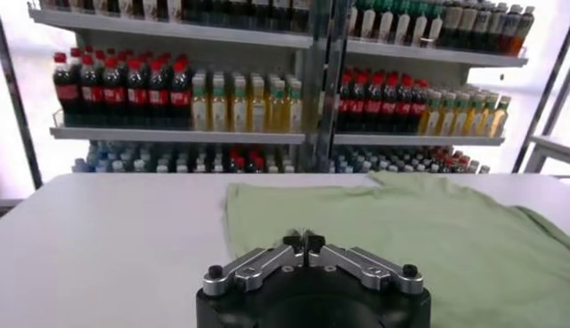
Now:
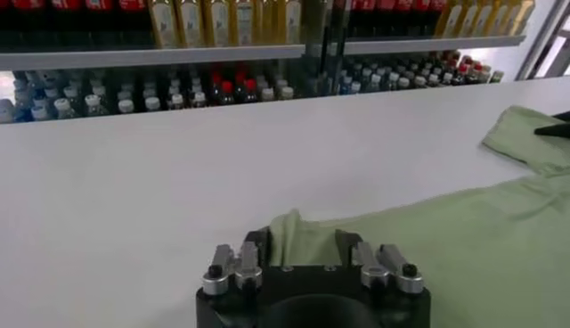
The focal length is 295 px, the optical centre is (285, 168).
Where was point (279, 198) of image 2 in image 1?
[229, 224]
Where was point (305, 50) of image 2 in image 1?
[305, 138]
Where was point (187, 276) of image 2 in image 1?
[163, 252]
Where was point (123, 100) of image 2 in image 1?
[161, 165]
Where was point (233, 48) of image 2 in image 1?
[249, 134]
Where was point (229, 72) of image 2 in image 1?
[245, 151]
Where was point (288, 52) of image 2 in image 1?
[291, 139]
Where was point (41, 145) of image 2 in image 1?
[104, 183]
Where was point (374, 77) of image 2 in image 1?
[365, 163]
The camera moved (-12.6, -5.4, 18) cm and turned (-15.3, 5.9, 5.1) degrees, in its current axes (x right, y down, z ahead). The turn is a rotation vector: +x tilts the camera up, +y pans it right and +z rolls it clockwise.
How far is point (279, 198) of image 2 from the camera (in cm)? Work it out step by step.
Match in image 1: (229, 224)
Lens distortion: small
Without the rotation = (229, 224) rotated by (15.3, -5.9, -5.1) degrees = (200, 151)
Shift in x = 200 - 279 = -79 px
Pixels from centre = 200 - 285 = -85 px
Depth = (focal length * move right - pixels from centre * move ahead) / shift = (295 * (-12.6) - (-85) * 18) / (-79) = (-3717 - (-1530)) / (-79) = -2187 / (-79) = 27.7 cm
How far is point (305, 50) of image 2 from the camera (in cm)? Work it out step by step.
Match in image 1: (305, 138)
Lens distortion: small
Without the rotation = (305, 138) rotated by (15.3, -5.9, -5.1) degrees = (268, 54)
Shift in x = 268 - 305 = -37 px
Pixels from centre = 268 - 285 = -17 px
Depth = (focal length * move right - pixels from centre * move ahead) / shift = (295 * (-12.6) - (-17) * 18) / (-37) = (-3717 - (-306)) / (-37) = -3411 / (-37) = 92.2 cm
